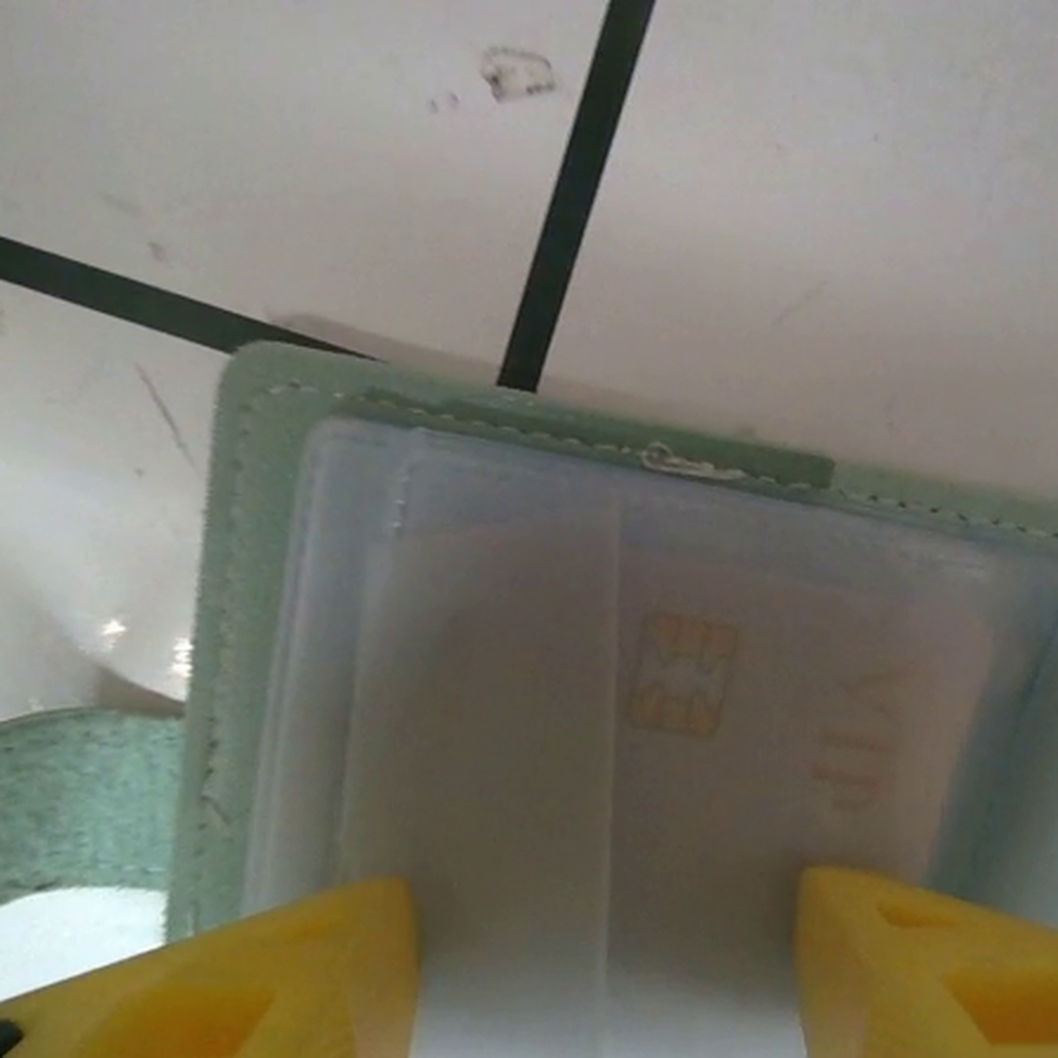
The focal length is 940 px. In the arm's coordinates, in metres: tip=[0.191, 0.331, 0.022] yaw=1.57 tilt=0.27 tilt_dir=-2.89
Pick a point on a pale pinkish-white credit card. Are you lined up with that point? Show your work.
Pale pinkish-white credit card: pixel (608, 712)
Spot straight below the gripper: (606, 899)
Gap right in the picture ≈ 0.001 m
Gap up in the picture ≈ 0.021 m
Picture right, in the arm's axes = (cos(yaw), sin(yaw)) = (cos(1.57), sin(1.57)) = (0.001, 1.000)
Picture up, in the arm's axes = (-sin(yaw), cos(yaw)) = (-1.000, 0.001)
Move = gap right × picture right + gap up × picture up = 0.001 × (0.001, 1.000) + 0.021 × (-1.000, 0.001) = (-0.021, 0.001) m
Goal = tip + move = (0.191, 0.331) + (-0.021, 0.001) = (0.170, 0.332) m
Length of the move = √((-0.021)² + 0.001²) = 0.021 m
Lined up (within 0.02 m)? 0.021 ≥ 0.02, so no
